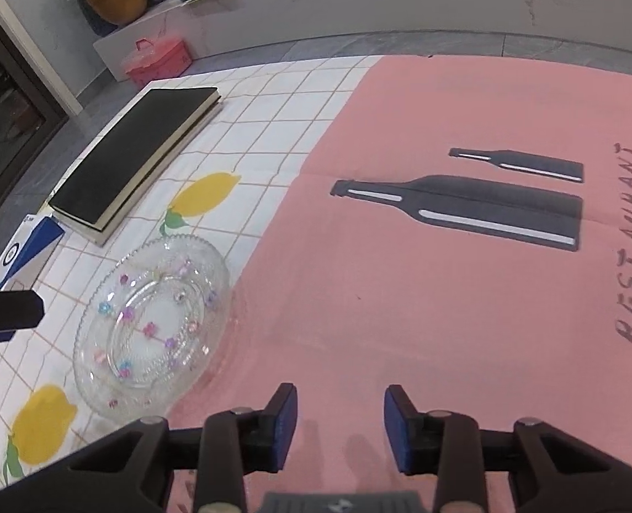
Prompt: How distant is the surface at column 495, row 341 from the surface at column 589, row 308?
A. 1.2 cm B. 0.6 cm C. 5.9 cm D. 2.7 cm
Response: C

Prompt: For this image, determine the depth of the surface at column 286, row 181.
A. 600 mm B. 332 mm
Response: B

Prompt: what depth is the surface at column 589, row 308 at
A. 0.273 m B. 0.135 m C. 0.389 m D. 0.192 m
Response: D

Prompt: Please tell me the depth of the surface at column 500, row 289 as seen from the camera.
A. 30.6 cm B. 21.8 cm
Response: B

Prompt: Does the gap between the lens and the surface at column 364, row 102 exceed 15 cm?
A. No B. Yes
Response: B

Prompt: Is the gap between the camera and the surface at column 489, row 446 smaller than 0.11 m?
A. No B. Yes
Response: B

